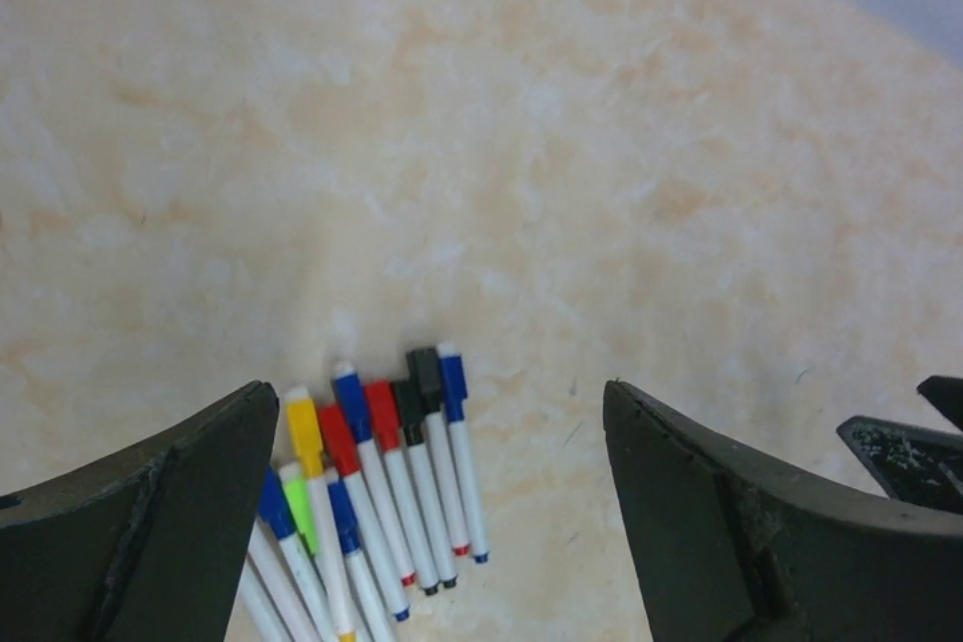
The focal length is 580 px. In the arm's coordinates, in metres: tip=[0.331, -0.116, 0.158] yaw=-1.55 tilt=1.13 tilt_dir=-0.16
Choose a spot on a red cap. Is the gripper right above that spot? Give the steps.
Red cap: pixel (331, 420)
Where the gripper would land: (338, 422)
Error right in the picture ≈ -0.004 m
Error up in the picture ≈ 0.000 m
Picture right, in the arm's axes = (cos(yaw), sin(yaw)) = (cos(-1.55), sin(-1.55)) = (0.021, -1.000)
Picture up, in the arm's axes = (-sin(yaw), cos(yaw)) = (1.000, 0.021)
Move = error right × picture right + error up × picture up = -0.004 × (0.021, -1.000) + 0.000 × (1.000, 0.021) = (0.000, 0.004) m
Goal = tip + move = (0.331, -0.116) + (0.000, 0.004) = (0.331, -0.112) m
Length of the move = √(0.000² + 0.004²) = 0.004 m
Lined up (within 0.02 m)? 0.004 < 0.02, so yes
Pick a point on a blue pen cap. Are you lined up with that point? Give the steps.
Blue pen cap: pixel (339, 495)
Where the gripper would land: (338, 422)
Error right in the picture ≈ 0.002 m
Error up in the picture ≈ -0.033 m
Picture right, in the arm's axes = (cos(yaw), sin(yaw)) = (cos(-1.55), sin(-1.55)) = (0.021, -1.000)
Picture up, in the arm's axes = (-sin(yaw), cos(yaw)) = (1.000, 0.021)
Move = error right × picture right + error up × picture up = 0.002 × (0.021, -1.000) + (-0.033) × (1.000, 0.021) = (-0.033, -0.003) m
Goal = tip + move = (0.331, -0.116) + (-0.033, -0.003) = (0.298, -0.119) m
Length of the move = √((-0.033)² + (-0.003)²) = 0.033 m
Lined up (within 0.02 m)? 0.033 ≥ 0.02, so no
